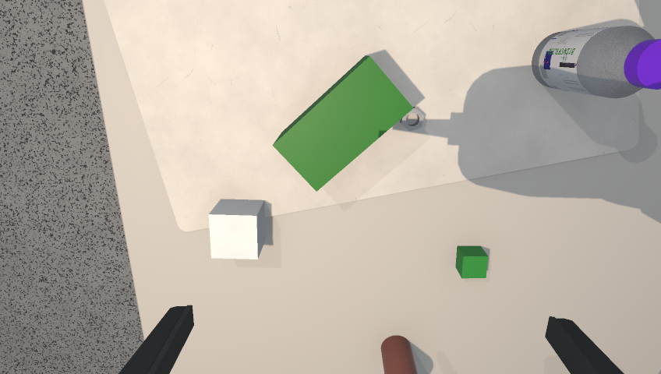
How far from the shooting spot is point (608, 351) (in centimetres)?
48.6

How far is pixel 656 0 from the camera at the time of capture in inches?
14.98

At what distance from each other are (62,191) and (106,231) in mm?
165

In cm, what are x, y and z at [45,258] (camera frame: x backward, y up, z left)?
(-132.4, -21.5, 86.0)

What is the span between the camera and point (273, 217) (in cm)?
44.7

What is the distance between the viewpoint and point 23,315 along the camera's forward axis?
1.386m

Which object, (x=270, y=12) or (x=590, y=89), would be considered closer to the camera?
(x=590, y=89)

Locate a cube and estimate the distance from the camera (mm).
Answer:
(237, 229), 401 mm

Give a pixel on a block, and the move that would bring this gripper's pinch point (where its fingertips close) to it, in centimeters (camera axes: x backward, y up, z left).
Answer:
(342, 123), offset (-23.7, 8.6, 0.1)

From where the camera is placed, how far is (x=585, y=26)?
15.16 inches

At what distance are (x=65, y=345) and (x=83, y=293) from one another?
21.1 cm

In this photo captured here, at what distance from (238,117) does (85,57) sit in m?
0.960

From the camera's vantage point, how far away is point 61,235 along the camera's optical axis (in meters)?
1.301

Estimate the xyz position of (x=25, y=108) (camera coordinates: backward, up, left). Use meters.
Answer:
(-1.191, 0.213, 0.829)

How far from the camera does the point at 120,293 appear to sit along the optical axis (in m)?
1.355

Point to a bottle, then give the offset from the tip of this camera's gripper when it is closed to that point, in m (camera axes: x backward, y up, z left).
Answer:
(599, 61), offset (-0.183, 0.121, -0.173)

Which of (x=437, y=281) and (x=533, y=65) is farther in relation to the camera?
(x=437, y=281)

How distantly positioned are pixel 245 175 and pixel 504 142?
0.252 meters

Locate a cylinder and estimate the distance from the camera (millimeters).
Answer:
[397,356], 452 millimeters

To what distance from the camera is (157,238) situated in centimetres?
45.6

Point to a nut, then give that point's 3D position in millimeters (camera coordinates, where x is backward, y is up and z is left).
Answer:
(418, 122), at (-404, 59, -81)
